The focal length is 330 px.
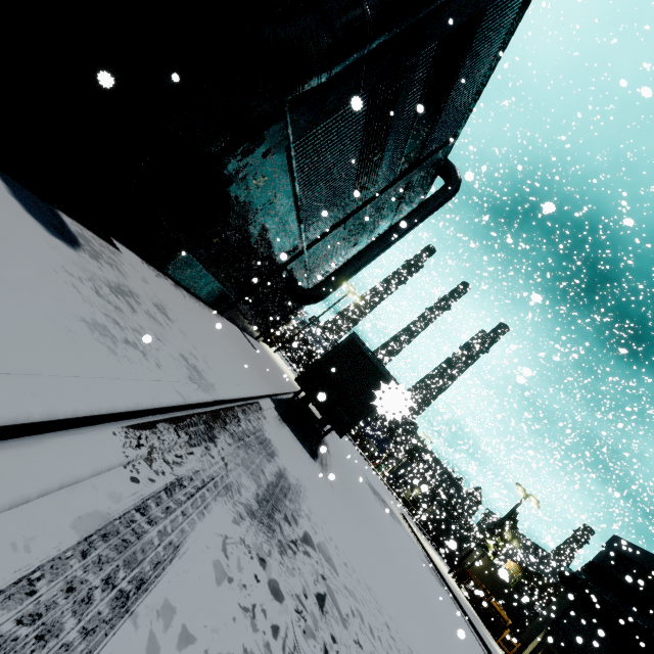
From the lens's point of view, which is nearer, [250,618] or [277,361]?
[250,618]

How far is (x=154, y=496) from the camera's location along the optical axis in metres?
2.96

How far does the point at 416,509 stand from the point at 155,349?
56087 mm

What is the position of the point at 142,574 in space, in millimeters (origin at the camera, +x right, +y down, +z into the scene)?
(-1285, 1726, 2277)

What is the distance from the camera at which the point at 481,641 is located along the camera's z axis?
16.0 meters

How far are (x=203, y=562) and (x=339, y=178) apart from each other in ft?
40.7

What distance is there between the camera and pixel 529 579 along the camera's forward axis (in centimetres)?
4500

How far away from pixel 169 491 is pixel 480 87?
1814cm

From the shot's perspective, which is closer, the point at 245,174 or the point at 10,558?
the point at 10,558

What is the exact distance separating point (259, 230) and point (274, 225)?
28.1 inches

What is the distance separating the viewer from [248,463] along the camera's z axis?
5621mm

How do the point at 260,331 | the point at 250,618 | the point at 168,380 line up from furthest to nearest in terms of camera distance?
the point at 260,331
the point at 168,380
the point at 250,618

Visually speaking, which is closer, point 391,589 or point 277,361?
point 391,589

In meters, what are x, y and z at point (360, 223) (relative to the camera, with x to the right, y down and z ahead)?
(1.85, -5.77, 18.20)

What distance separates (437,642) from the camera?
28.1ft

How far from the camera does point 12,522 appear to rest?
1.80 metres

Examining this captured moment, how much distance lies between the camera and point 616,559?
21406 millimetres

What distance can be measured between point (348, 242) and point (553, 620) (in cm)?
2718

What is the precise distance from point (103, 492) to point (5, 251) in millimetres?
2434

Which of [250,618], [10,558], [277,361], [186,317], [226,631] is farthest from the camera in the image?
[277,361]

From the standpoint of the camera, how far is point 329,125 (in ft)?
31.1

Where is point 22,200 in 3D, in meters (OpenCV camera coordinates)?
(-4.00, -1.66, 4.30)

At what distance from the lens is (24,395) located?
2.05 m
